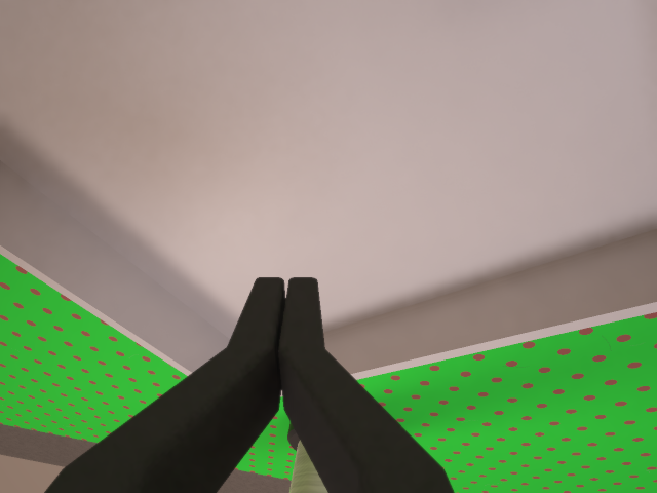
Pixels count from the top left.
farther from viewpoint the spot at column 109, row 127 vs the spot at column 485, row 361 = the spot at column 485, row 361
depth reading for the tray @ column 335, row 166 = 6.4 in
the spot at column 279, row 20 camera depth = 5.0 in
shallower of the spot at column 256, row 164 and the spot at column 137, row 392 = the spot at column 256, row 164
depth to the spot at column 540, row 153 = 5.8 in
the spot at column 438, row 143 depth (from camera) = 5.9 in
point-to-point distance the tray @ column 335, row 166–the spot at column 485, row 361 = 7.2 in
